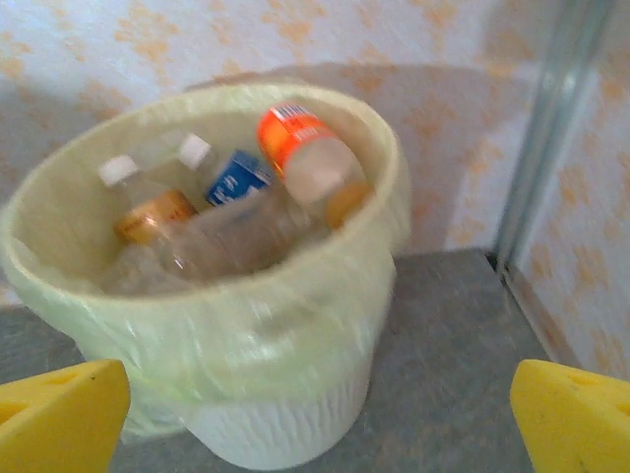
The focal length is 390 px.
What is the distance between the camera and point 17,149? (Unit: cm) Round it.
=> approx. 43 cm
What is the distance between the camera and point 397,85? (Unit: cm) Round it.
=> approx. 42 cm
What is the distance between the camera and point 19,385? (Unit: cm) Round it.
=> approx. 8 cm
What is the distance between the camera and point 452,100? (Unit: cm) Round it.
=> approx. 44 cm
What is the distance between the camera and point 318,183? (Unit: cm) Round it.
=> approx. 28 cm
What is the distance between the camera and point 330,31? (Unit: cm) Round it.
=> approx. 38 cm
